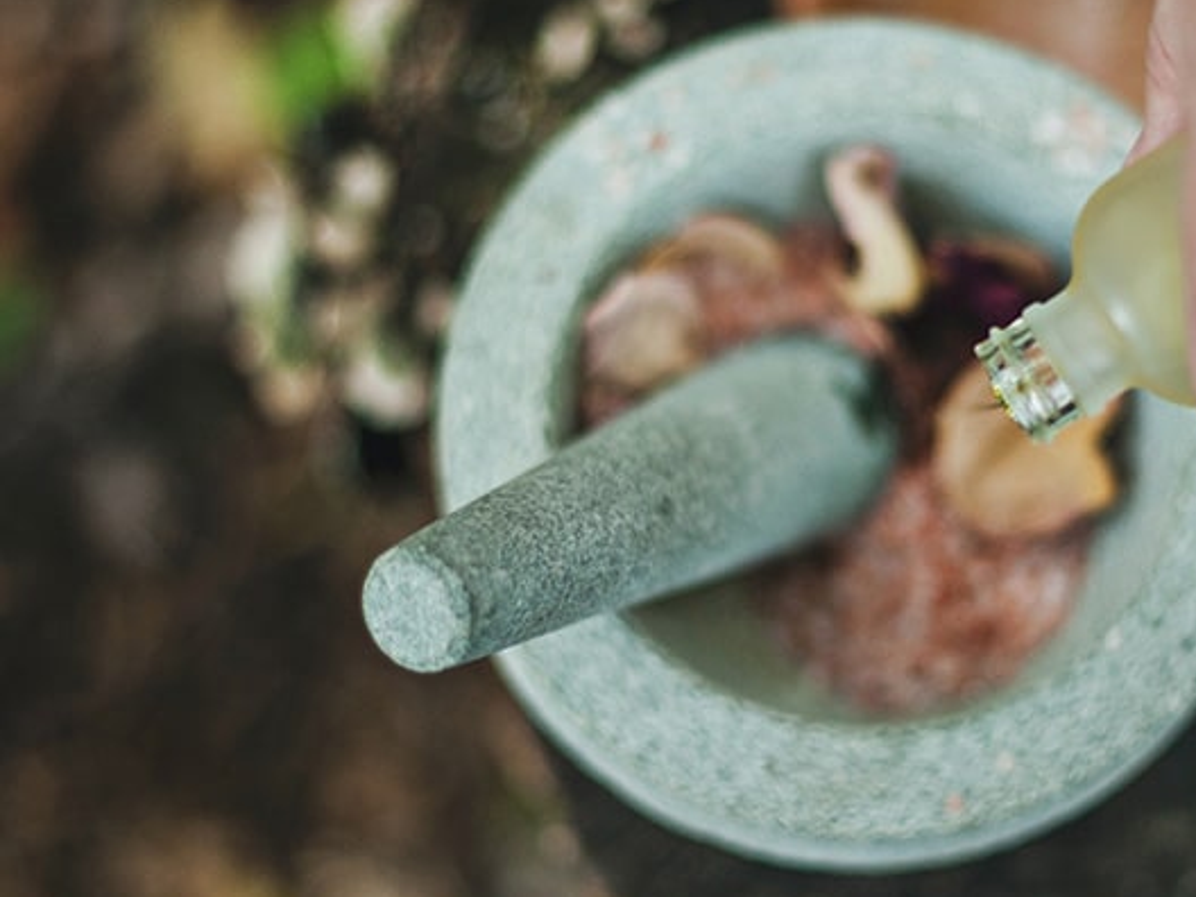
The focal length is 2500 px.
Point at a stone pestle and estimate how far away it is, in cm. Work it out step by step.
Position in the image: (646, 503)
Edges: (374, 630), (882, 395)
Apparent size = sqrt((882 - 374)^2 + (630 - 395)^2) = 560 px
Real size ≈ 8.6 cm
Distance from the camera = focal length * real size / apparent size = 2500 * 8.6 / 560 = 38.4 cm
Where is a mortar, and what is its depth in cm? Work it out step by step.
Position in the image: (707, 644)
Edges: (701, 53), (986, 848)
Apparent size = sqrt((986 - 701)^2 + (848 - 53)^2) = 845 px
Real size ≈ 13.9 cm
Distance from the camera = focal length * real size / apparent size = 2500 * 13.9 / 845 = 41.1 cm
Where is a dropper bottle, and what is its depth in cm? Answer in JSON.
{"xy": [1138, 302], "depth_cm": 34.4}
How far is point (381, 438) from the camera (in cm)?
55.5
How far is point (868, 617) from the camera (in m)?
0.449
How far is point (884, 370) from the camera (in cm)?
45.3
